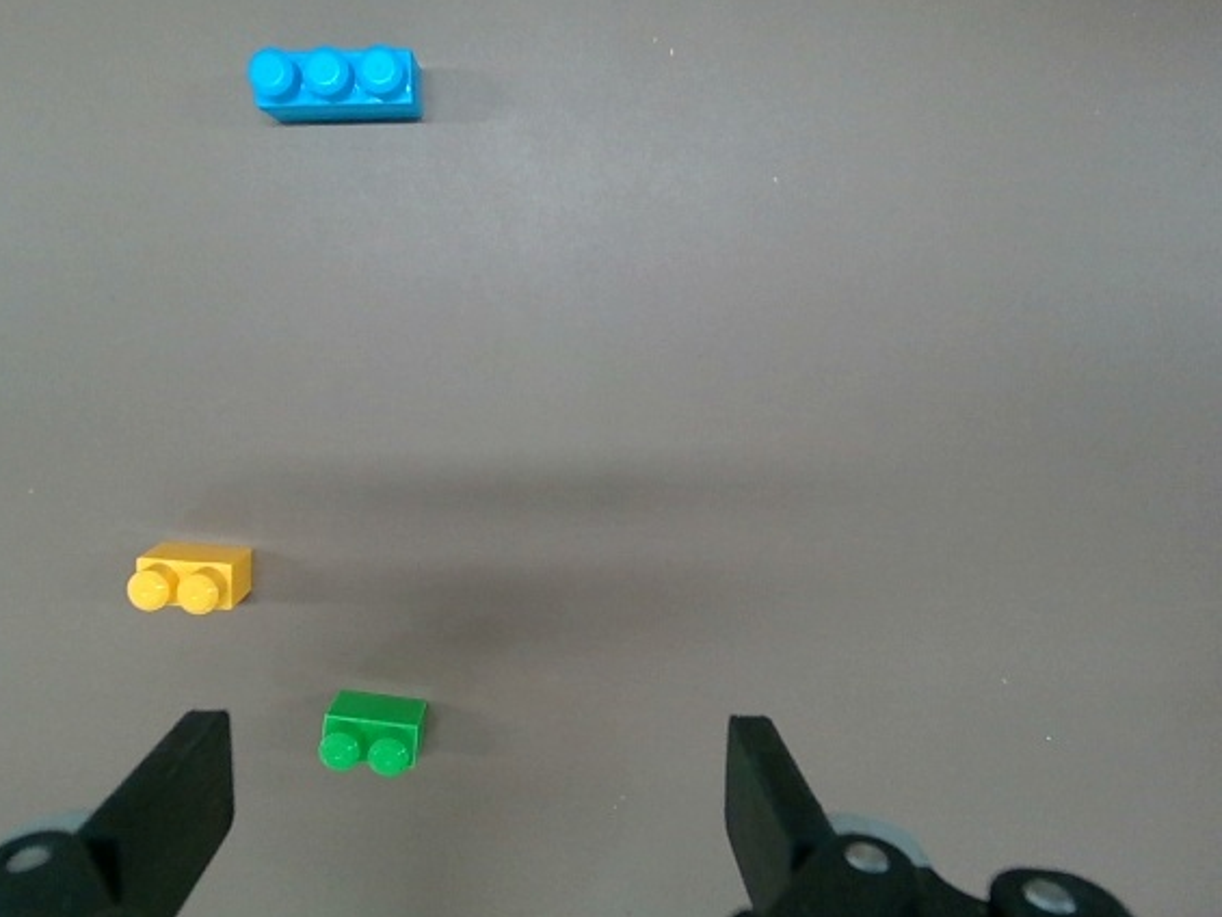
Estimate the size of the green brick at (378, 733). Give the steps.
Real size ≈ 6.4 cm
Edge pixels: (323, 727), (420, 739)
Size in pixels = √((420 − 323)² + (739 − 727)²) = 98 px
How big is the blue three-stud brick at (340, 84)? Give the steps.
Real size ≈ 9.6 cm
Edge pixels: (251, 84), (418, 84)
Size in pixels = 418 − 251 = 167 px
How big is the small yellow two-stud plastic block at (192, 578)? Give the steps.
Real size ≈ 7.1 cm
Edge pixels: (133, 575), (250, 581)
Size in pixels = √((250 − 133)² + (581 − 575)²) = 117 px
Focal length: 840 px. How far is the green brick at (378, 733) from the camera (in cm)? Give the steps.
Distance from the camera = focal length × real size / size in pixels = 840 × 6.4 / 98 = 54.9 cm
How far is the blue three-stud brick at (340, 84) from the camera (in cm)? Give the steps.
Distance from the camera = focal length × real size / size in pixels = 840 × 9.6 / 167 = 48.3 cm
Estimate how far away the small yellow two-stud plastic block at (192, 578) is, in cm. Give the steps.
Distance from the camera = focal length × real size / size in pixels = 840 × 7.1 / 117 = 51.0 cm
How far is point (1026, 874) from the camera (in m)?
0.114
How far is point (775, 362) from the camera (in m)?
0.553
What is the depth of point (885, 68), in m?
0.528
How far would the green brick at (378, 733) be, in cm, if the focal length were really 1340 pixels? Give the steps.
Distance from the camera = focal length × real size / size in pixels = 1340 × 6.4 / 98 = 87.5 cm
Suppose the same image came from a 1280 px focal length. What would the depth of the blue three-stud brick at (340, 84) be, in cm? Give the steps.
Distance from the camera = focal length × real size / size in pixels = 1280 × 9.6 / 167 = 73.6 cm
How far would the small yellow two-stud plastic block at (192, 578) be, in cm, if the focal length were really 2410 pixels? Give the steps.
Distance from the camera = focal length × real size / size in pixels = 2410 × 7.1 / 117 = 146.2 cm
